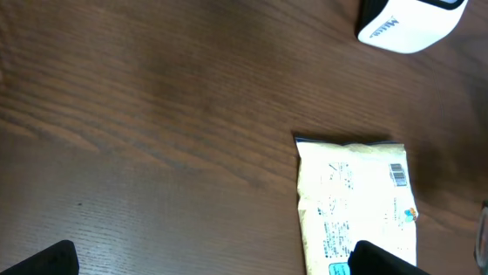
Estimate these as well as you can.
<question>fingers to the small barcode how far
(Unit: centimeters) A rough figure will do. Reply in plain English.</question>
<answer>Measured at the fingertips, my distance to the small barcode is 28 cm.</answer>
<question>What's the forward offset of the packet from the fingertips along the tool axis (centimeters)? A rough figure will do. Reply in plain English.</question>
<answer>Along where the gripper points, the separation between its tips and the packet is 18 cm.</answer>
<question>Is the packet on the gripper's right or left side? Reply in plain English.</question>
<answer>Relative to the gripper, the packet is on the right.</answer>
